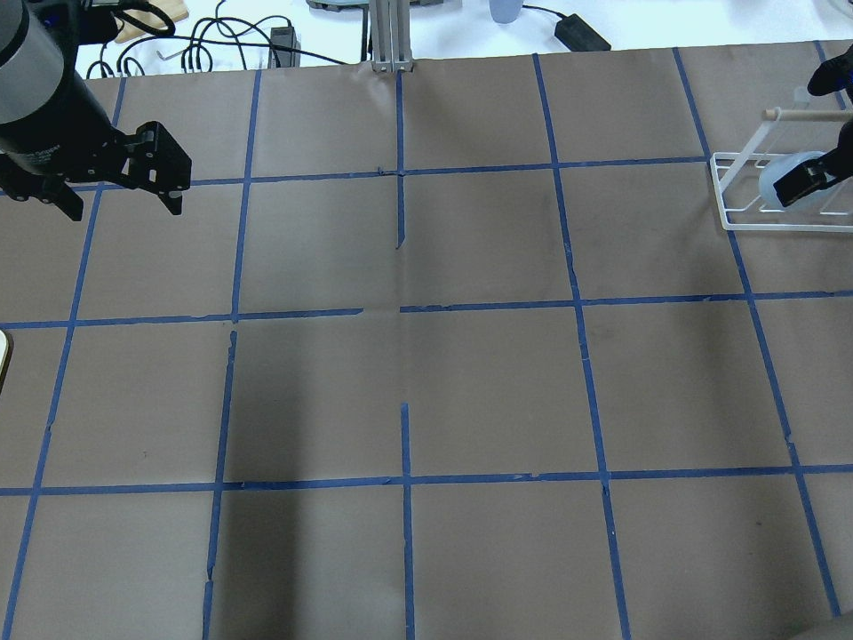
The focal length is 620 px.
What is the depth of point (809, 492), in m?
0.755
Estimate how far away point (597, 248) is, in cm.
90.7
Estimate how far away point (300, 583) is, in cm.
74.2
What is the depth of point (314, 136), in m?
1.031
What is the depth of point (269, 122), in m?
1.041
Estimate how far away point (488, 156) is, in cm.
98.6
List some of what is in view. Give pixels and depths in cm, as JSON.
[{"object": "aluminium frame post", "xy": [391, 24], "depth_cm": 97.6}, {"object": "black power adapter", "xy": [572, 31], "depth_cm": 116.6}, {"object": "blue cup on desk", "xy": [505, 12], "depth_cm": 119.1}]
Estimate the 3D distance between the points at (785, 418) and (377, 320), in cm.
54.7
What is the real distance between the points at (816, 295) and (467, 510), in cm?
56.9
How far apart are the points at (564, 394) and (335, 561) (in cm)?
36.2
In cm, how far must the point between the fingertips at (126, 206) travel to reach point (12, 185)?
9.1
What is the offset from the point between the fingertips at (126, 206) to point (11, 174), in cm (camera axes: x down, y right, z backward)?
-1.2, -6.1, 7.1
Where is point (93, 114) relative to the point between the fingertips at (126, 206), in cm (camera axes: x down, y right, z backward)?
-4.2, 3.1, 12.8
